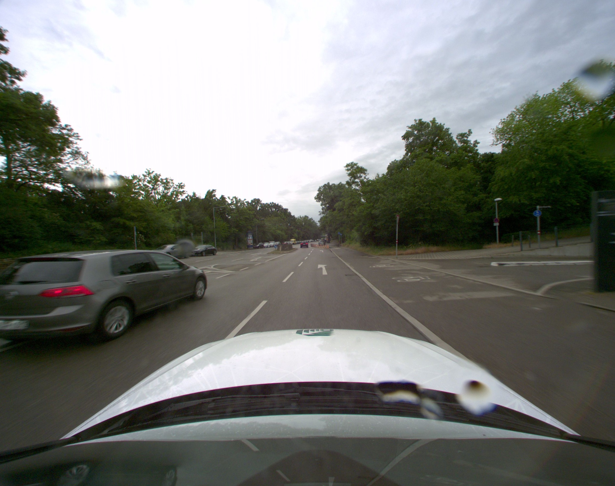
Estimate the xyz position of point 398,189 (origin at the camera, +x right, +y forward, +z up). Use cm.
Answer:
(830, 2199, 491)

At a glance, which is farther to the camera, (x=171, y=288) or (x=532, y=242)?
(x=532, y=242)

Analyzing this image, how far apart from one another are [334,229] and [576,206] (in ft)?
133

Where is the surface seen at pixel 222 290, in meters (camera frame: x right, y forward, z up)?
(-3.03, 7.76, -1.62)

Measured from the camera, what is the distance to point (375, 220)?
24738 mm

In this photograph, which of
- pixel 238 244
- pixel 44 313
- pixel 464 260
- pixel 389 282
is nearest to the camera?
pixel 44 313

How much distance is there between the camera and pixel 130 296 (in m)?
4.06

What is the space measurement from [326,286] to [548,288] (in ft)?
18.7

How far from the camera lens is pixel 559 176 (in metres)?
17.3

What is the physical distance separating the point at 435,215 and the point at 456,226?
240 inches

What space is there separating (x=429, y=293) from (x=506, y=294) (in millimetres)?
1681

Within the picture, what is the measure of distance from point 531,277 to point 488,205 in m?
18.2

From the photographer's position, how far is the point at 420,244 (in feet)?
75.3

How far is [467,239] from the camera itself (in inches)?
954

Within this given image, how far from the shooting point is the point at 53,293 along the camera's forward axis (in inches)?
117

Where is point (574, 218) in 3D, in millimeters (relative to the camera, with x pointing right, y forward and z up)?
(25681, 22514, 2217)

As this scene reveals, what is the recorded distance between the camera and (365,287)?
7594 millimetres

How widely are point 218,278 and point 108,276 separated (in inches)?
270

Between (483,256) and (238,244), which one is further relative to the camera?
(238,244)

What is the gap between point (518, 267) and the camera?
32.5 ft

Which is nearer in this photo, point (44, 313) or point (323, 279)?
point (44, 313)

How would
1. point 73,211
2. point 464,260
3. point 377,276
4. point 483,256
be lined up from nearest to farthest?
point 377,276, point 464,260, point 483,256, point 73,211

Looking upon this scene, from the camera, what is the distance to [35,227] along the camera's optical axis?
683 inches
